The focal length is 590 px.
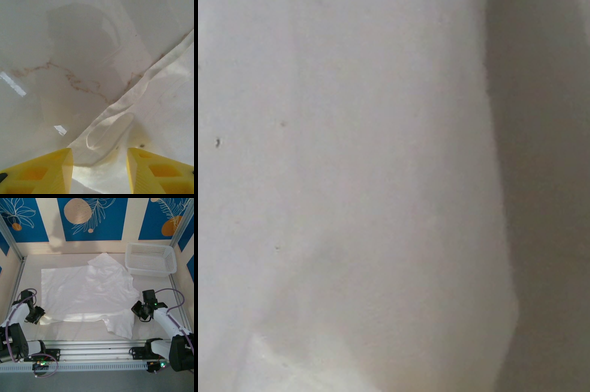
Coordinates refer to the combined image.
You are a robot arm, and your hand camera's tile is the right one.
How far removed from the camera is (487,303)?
127 mm

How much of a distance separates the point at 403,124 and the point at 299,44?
0.03m

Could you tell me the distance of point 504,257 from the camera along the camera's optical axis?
12.3 cm

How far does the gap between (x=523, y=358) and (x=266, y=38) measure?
9.4 centimetres

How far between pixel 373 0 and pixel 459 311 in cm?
6.8

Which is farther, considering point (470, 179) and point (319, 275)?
point (319, 275)

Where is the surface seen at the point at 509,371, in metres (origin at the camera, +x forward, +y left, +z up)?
(0.130, -0.026, -0.040)

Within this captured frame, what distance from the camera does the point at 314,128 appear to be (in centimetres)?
14.0

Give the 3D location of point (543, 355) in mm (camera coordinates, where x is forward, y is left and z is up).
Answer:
(125, -33, -35)

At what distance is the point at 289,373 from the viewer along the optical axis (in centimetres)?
16.2

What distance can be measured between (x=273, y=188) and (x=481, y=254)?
0.190 feet

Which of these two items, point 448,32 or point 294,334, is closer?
point 448,32

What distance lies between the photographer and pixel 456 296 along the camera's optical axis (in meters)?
0.13

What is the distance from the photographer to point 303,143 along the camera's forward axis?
0.469 ft

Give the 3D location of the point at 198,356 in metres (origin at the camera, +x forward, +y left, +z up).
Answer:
(0.183, 0.060, -0.050)

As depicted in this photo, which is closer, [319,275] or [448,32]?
[448,32]

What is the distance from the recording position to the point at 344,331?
0.482 feet

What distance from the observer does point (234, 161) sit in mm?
156

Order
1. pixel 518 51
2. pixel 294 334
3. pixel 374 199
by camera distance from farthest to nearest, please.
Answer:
pixel 294 334, pixel 374 199, pixel 518 51

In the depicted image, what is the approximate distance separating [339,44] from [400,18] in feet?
0.06

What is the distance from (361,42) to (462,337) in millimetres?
67

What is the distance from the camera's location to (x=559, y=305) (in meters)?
0.12

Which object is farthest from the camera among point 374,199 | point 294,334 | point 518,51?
point 294,334
